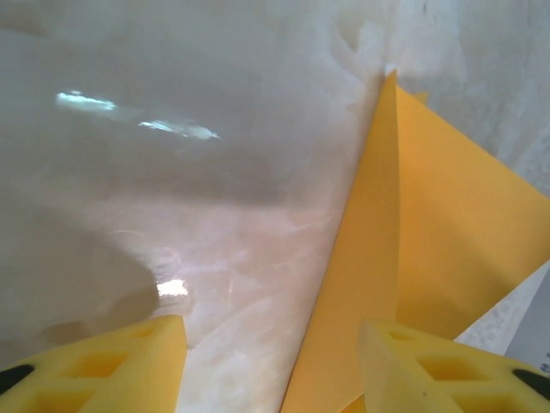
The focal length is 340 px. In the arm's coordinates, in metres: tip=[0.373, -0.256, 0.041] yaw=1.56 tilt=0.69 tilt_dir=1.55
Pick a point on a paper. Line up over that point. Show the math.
Paper: pixel (413, 232)
Where the gripper would land: (223, 286)
Offset right in the picture ≈ 0.094 m
Offset up in the picture ≈ -0.007 m (measured parallel to the ground, though from here the point appears above the landing spot)
Picture right, in the arm's axes = (cos(yaw), sin(yaw)) = (cos(1.56), sin(1.56)) = (0.011, 1.000)
Picture up, in the arm's axes = (-sin(yaw), cos(yaw)) = (-1.000, 0.011)
Move = offset right * picture right + offset up * picture up = 0.094 * (0.011, 1.000) + (-0.007) * (-1.000, 0.011) = (0.008, 0.094) m
Goal = tip + move = (0.373, -0.256) + (0.008, 0.094) = (0.381, -0.162) m
Length of the move = sqrt(0.008^2 + 0.094^2) = 0.094 m
Lined up to begin with (within 0.02 m)? 0.094 >= 0.02, so no
